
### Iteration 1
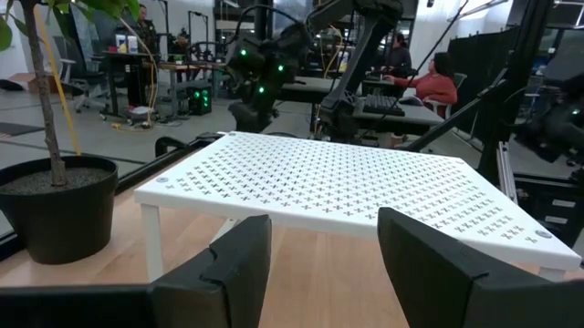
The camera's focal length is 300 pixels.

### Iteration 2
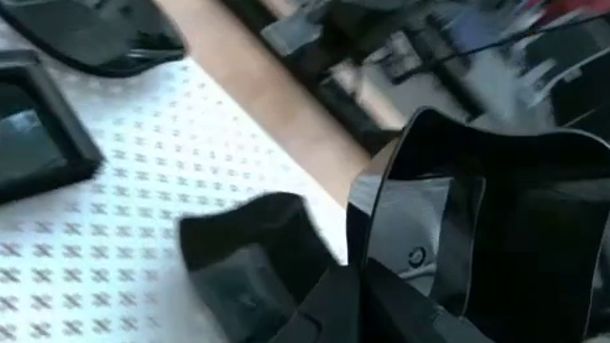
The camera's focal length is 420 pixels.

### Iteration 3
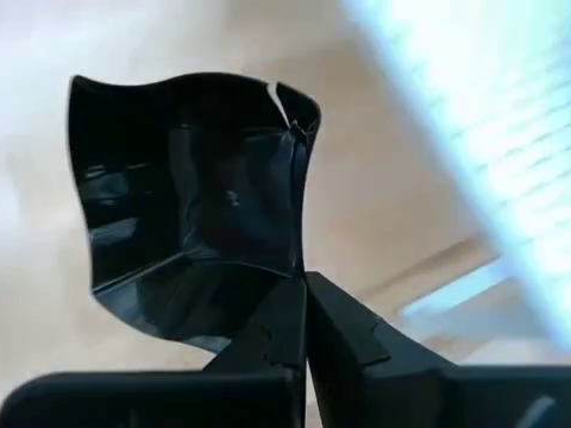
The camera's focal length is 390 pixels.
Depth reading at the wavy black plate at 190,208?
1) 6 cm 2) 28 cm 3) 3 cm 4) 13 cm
4)
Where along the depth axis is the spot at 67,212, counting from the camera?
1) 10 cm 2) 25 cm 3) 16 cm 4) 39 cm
2)
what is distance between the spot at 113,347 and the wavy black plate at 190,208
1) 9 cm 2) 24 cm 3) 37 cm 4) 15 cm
4)
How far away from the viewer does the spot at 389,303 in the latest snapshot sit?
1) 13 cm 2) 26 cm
2)
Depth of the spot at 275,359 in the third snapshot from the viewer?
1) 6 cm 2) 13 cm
1)
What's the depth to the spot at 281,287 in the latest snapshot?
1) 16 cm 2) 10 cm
2)
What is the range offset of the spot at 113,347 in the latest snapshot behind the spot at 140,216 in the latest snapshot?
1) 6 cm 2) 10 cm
2)
